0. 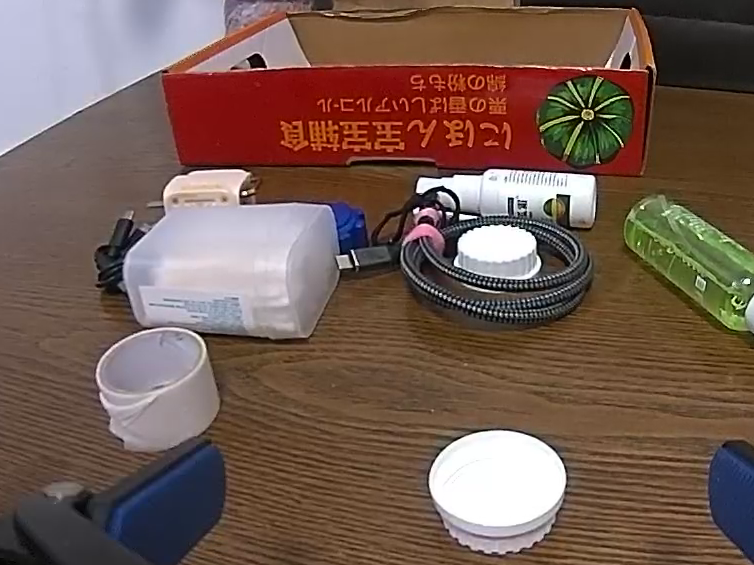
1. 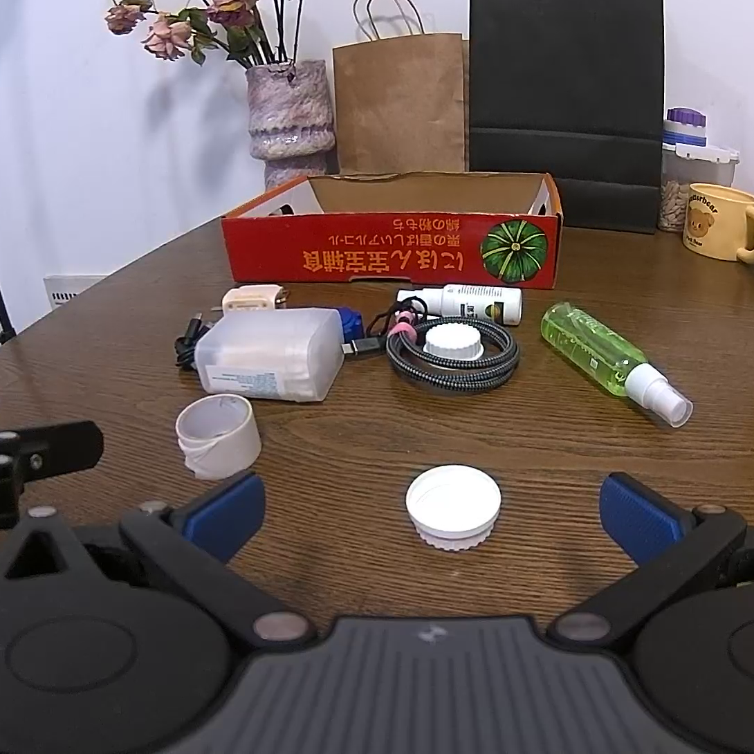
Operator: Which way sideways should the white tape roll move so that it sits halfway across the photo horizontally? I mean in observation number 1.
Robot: right
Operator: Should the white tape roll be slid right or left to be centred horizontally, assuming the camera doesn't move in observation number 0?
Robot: right
